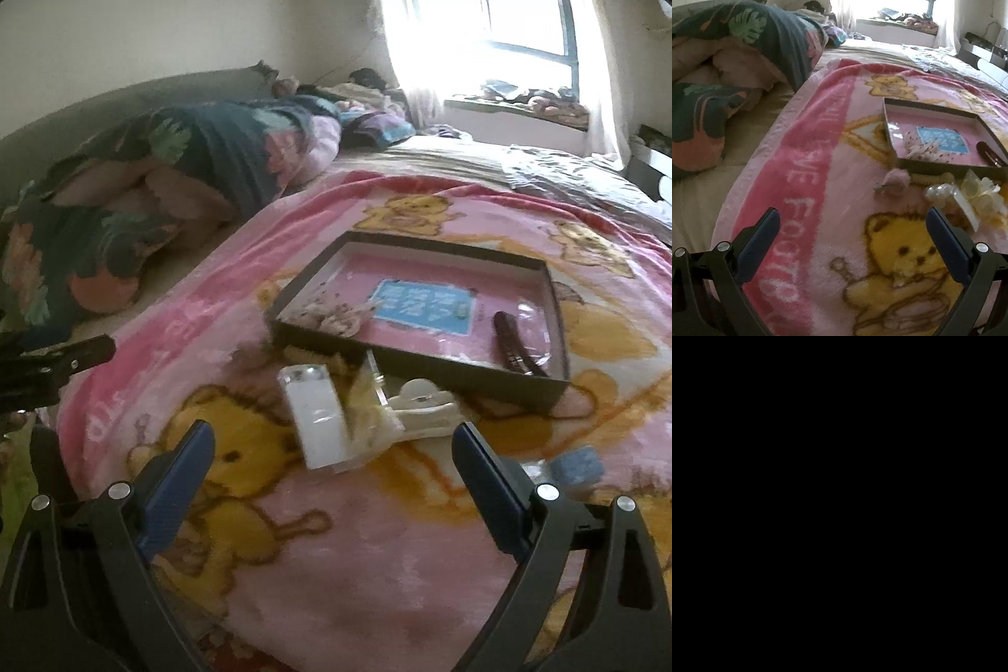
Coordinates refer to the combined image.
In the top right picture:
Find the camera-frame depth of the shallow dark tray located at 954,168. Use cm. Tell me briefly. Roughly 25.8 centimeters.
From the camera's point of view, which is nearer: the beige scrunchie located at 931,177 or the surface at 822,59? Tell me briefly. The beige scrunchie located at 931,177, it seems.
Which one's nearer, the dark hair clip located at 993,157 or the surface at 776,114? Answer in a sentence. The dark hair clip located at 993,157 is closer.
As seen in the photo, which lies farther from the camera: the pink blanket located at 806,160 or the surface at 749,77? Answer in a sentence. It would be the surface at 749,77.
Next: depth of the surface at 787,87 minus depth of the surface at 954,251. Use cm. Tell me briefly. About 50.0 centimeters further away.
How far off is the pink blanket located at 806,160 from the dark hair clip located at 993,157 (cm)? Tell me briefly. Roughly 39.7 centimeters.
